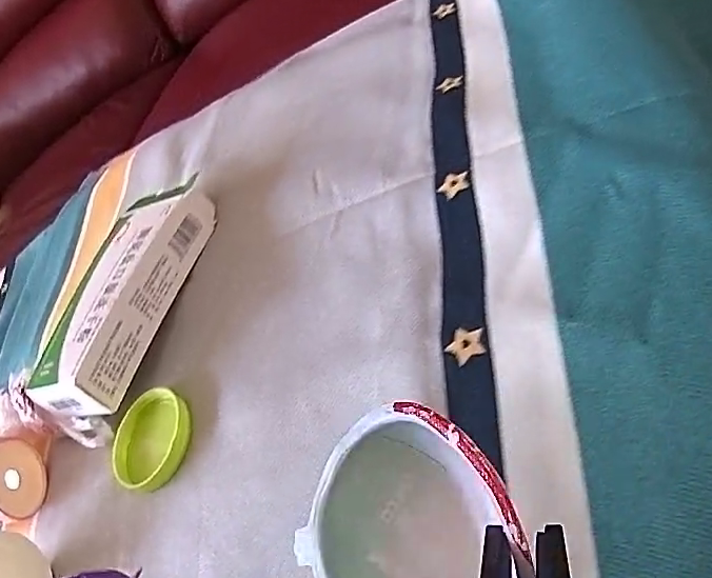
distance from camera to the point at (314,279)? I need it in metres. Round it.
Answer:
Around 0.33m
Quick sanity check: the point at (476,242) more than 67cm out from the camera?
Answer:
No
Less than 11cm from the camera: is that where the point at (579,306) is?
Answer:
No
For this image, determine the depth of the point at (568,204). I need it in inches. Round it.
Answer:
Around 10in
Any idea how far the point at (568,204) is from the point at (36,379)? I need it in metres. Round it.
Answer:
Around 0.32m
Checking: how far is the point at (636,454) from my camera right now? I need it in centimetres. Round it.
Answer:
Around 19cm
